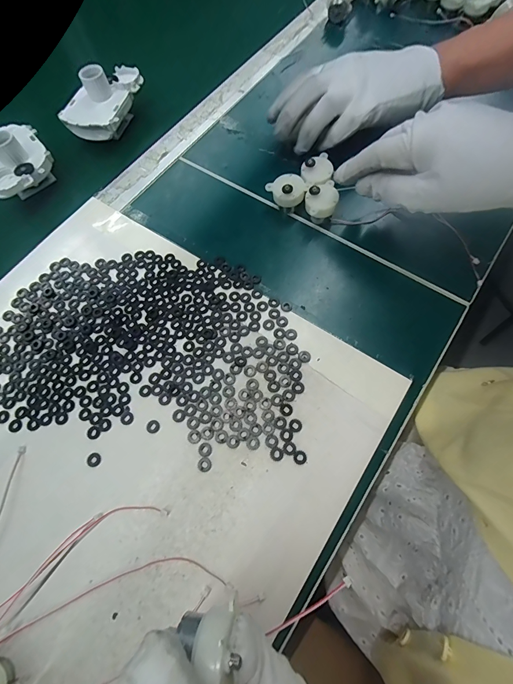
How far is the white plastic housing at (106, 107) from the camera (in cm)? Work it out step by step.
Edge pixels: (122, 65), (85, 140)
Real span ≈ 10.1 cm
Span in pixels = √((122 - 85)² + (140 - 65)²) = 84 px
Focal length ≈ 330 px
Distance = focal length × real span / span in pixels = 330 × 10.1 / 84 = 39.7 cm
